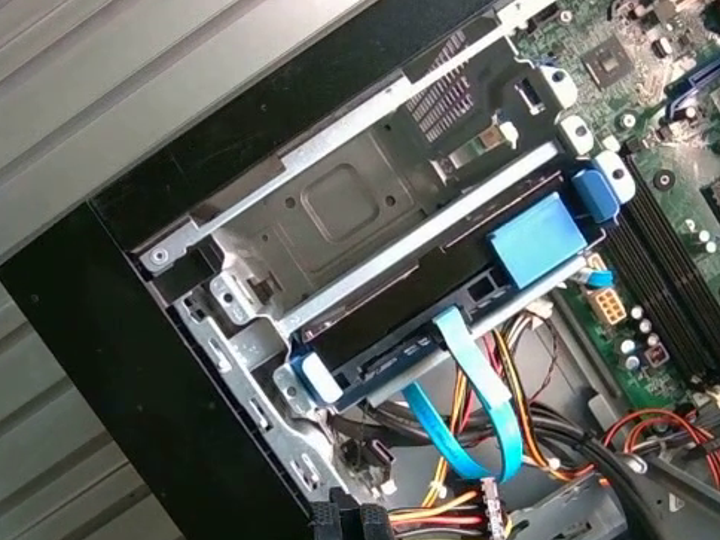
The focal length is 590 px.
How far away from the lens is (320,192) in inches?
13.38

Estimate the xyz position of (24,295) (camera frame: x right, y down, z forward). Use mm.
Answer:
(-97, 7, 163)

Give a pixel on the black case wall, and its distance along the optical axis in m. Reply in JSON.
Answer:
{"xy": [180, 384], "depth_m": 0.167}

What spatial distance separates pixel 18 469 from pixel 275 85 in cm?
30.1

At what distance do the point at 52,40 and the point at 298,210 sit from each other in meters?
0.170

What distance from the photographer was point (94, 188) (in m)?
0.333

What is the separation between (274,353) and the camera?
0.192 m

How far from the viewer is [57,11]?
327 mm

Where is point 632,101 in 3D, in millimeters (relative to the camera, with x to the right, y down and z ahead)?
(150, -92, 340)

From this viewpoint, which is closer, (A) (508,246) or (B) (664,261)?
(A) (508,246)

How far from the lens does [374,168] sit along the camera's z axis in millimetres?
342

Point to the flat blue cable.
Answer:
[509,441]

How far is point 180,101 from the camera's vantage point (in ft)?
1.102

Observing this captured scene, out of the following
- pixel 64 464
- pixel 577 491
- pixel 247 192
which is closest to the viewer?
pixel 247 192

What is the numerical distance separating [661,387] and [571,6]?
21.9cm

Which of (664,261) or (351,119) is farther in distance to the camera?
(664,261)

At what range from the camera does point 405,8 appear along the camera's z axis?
6.70 inches

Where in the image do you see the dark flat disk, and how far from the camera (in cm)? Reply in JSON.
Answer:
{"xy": [418, 336], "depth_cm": 19.5}

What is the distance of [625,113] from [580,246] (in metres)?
0.180

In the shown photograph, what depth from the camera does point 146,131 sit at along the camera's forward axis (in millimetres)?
335
